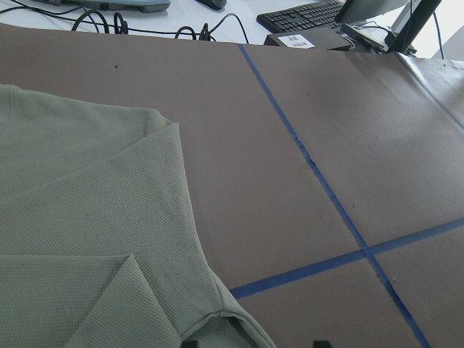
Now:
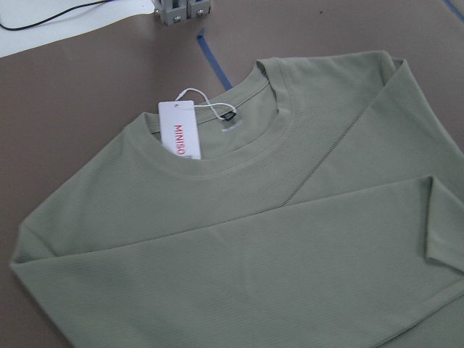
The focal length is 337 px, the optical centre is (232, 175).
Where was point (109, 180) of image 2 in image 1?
out of view
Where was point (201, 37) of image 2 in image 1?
out of view
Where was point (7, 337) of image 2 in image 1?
out of view
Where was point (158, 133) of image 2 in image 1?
out of view
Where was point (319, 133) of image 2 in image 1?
[14, 175]
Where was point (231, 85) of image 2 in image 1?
out of view
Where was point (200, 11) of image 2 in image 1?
out of view
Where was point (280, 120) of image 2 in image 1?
out of view
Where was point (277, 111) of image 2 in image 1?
out of view
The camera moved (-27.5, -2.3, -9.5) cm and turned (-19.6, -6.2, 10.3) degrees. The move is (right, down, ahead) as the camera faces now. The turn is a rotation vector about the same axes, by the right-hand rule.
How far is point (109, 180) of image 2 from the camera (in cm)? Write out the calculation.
Match in image 1: out of view, so can't triangulate
Estimated depth ≈ 35.2 cm
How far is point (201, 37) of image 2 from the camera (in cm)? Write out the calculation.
Match in image 1: out of view, so can't triangulate
Estimated depth ≈ 43.9 cm
